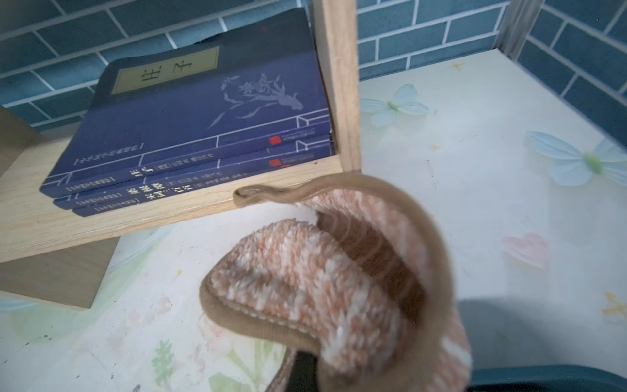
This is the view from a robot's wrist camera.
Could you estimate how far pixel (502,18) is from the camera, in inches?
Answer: About 15.6 in.
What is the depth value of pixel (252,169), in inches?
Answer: About 5.5 in.
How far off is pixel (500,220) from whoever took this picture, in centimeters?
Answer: About 23.2 cm.
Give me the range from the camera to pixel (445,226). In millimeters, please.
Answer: About 239 mm.
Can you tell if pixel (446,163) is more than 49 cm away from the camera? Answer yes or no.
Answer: No.
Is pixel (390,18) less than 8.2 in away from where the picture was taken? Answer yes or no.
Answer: No.
